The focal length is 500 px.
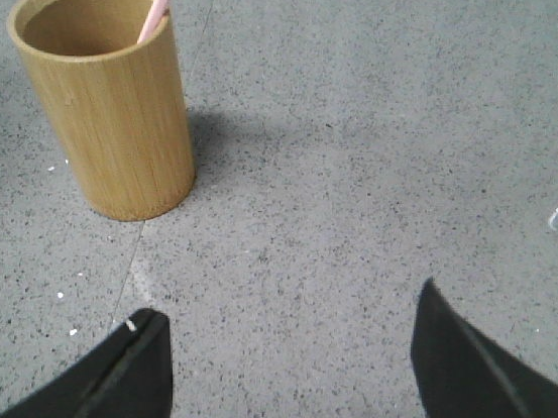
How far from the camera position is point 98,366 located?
87 millimetres

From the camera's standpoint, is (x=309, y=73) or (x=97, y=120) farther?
(x=309, y=73)

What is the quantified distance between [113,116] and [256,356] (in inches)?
6.10

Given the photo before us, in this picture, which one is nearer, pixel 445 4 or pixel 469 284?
pixel 469 284

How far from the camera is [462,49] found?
0.467m

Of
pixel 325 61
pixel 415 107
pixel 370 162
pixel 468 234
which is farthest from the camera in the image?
pixel 325 61

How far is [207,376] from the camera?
278 mm

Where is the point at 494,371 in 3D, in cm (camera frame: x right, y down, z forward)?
(3.5, 2.6, 8.2)

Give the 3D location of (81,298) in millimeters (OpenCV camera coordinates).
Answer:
(-121, 54, 306)

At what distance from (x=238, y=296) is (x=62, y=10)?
0.195 meters

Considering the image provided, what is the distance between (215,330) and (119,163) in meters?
0.114

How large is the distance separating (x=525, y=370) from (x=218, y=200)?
11.25 inches

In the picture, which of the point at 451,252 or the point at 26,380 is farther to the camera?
the point at 451,252

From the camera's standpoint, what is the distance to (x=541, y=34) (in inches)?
19.08

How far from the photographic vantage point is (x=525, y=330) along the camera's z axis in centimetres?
29.8

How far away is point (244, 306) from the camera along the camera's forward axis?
0.998 ft

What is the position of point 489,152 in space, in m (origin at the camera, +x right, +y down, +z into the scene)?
(0.164, -0.043, 0.387)

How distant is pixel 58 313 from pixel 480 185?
29.9 cm

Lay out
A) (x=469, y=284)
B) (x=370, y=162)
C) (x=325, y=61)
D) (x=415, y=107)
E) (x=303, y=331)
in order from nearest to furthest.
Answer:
(x=303, y=331) < (x=469, y=284) < (x=370, y=162) < (x=415, y=107) < (x=325, y=61)

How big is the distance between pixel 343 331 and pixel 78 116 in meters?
0.191

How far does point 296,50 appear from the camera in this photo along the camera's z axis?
463mm

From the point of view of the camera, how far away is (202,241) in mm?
332

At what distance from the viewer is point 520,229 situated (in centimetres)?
34.3
